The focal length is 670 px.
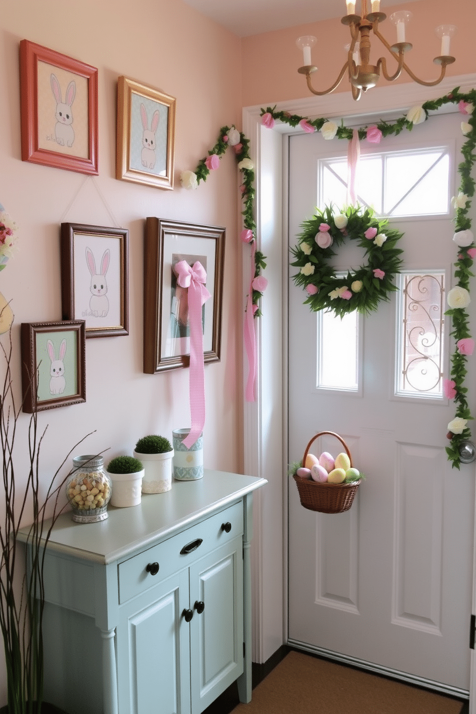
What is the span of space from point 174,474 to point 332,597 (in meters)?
1.00

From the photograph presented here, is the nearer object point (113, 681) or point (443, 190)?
point (113, 681)

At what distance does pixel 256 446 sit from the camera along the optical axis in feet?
8.95

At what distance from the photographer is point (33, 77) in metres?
1.74

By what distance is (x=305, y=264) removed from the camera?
265 centimetres

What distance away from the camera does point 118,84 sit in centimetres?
204

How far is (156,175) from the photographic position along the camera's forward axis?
2.22 meters

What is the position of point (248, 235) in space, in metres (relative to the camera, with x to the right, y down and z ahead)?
(0.04, -0.48, 2.62)

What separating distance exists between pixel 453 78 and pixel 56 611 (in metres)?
2.11

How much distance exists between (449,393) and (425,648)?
102 cm

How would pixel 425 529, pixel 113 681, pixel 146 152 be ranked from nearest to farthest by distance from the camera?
pixel 113 681 < pixel 146 152 < pixel 425 529

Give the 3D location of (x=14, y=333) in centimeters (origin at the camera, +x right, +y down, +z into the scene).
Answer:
(-59, -6, 177)

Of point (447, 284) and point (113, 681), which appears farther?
point (447, 284)

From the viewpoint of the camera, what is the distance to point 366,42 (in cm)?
137

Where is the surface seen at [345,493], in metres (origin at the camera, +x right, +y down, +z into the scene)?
(0.40, 0.50, 2.46)

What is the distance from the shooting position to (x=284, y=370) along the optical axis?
2836 mm

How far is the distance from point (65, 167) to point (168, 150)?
0.48 meters

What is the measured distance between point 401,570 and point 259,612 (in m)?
0.61

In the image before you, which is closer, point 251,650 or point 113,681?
point 113,681

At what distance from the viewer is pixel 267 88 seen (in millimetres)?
2648

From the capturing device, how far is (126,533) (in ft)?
5.84

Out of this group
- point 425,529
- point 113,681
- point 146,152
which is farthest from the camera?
point 425,529

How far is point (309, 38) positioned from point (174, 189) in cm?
92
